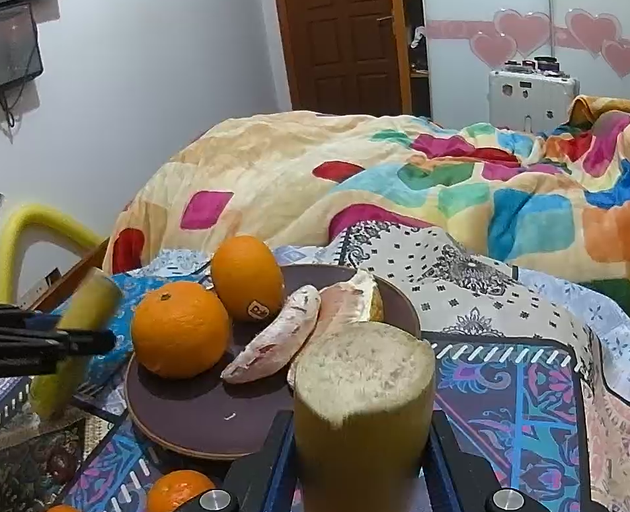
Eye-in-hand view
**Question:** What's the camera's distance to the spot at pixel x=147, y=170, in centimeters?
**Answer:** approx. 171.9 centimeters

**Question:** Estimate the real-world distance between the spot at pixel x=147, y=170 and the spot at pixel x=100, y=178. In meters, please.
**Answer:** approx. 0.277 meters

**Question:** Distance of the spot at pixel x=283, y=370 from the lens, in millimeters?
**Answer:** approx. 245 millimeters

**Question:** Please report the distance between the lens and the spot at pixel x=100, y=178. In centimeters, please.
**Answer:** approx. 146.9 centimeters

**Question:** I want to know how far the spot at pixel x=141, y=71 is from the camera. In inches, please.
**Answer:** approx. 63.4 inches

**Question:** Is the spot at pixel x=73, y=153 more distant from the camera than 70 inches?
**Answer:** no

